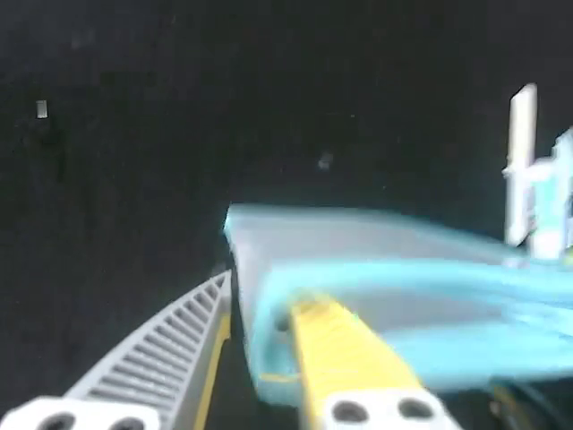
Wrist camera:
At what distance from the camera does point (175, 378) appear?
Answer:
8.5 cm
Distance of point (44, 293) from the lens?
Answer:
28.9 cm
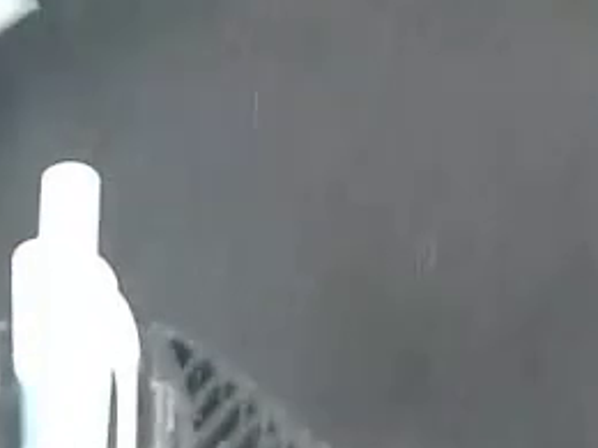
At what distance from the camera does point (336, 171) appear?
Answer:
26.0 cm
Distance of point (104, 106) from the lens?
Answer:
24.0 cm
